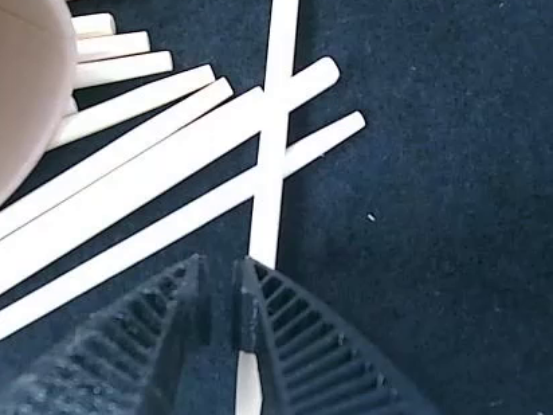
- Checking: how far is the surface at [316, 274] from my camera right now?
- Approximately 14.6 cm
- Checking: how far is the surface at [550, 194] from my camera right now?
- Approximately 14.4 cm
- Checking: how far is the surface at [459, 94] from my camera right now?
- Approximately 14.4 cm
